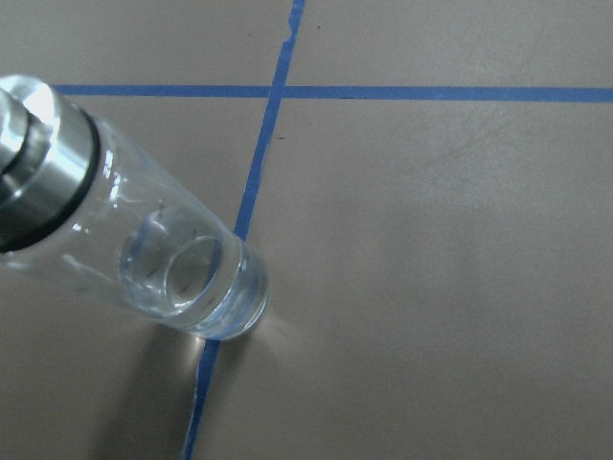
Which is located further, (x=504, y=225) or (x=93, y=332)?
(x=93, y=332)

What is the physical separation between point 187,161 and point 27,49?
0.222 meters

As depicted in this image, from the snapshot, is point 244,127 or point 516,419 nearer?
point 516,419

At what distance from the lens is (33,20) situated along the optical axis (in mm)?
415

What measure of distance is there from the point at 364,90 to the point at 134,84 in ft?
0.611

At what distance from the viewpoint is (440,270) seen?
250mm

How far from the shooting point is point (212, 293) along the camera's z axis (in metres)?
0.207

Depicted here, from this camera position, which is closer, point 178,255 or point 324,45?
point 178,255

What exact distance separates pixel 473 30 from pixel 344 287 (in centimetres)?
19.7

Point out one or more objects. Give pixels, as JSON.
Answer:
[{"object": "clear sauce", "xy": [192, 278]}]

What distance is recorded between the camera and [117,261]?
0.151 metres

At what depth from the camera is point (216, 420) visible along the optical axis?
0.248 m

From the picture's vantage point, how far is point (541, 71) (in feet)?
0.913

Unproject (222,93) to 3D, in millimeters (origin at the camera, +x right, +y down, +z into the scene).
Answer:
(-64, -101, 331)

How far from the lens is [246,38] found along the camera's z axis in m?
0.345

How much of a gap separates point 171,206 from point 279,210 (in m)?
0.123

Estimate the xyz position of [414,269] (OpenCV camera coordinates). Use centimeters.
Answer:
(6.1, 2.4, 25.3)

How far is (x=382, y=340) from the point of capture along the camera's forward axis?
24.4 centimetres
